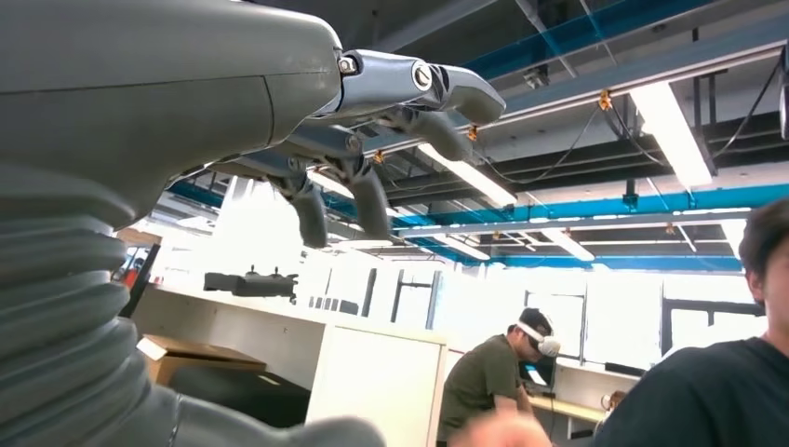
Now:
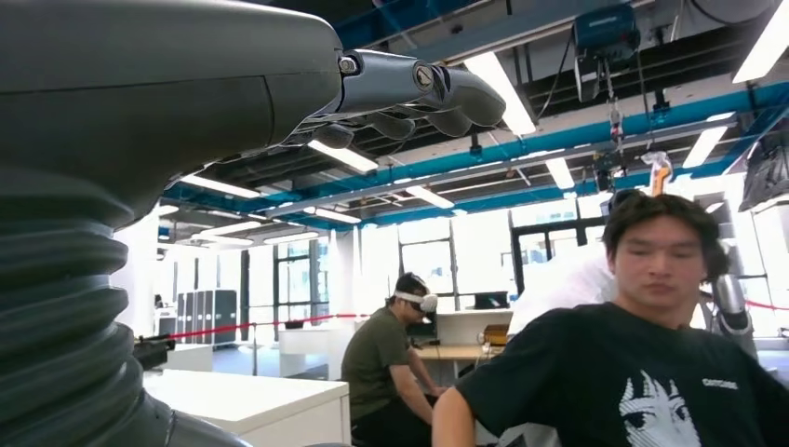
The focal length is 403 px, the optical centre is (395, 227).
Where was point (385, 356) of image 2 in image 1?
[492, 383]
